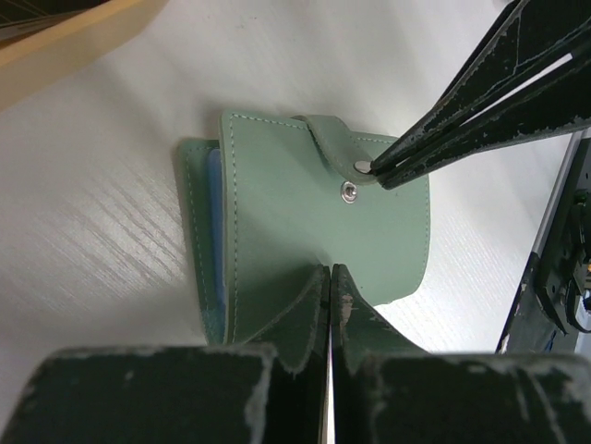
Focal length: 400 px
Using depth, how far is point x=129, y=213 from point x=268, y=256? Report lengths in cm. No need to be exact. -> 4 centimetres
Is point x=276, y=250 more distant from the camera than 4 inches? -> yes
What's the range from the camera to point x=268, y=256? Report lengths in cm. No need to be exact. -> 13 centimetres
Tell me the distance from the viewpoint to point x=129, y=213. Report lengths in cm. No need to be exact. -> 13 centimetres
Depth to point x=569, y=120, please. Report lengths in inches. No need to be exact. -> 3 inches
